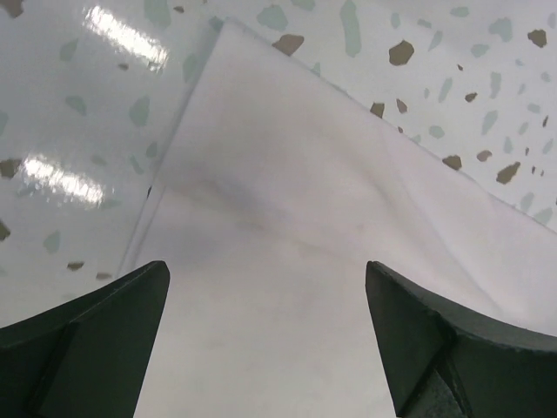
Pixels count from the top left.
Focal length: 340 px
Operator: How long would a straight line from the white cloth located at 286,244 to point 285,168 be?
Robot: 53 millimetres
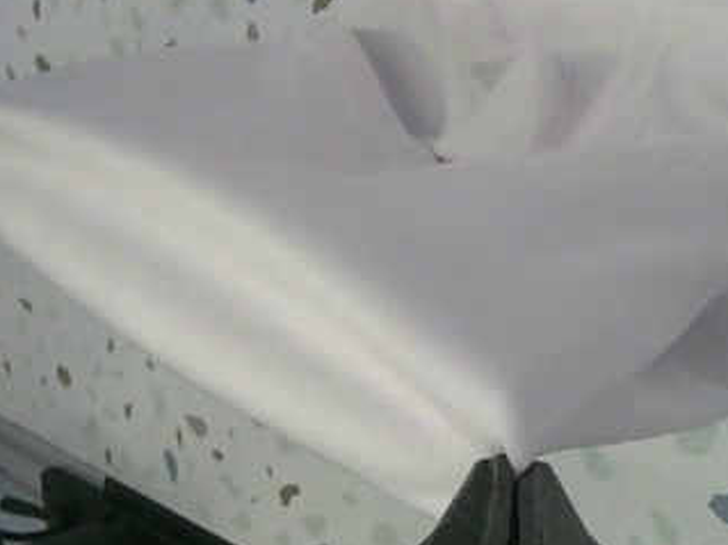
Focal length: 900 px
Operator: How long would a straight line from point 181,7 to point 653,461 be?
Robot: 321 millimetres
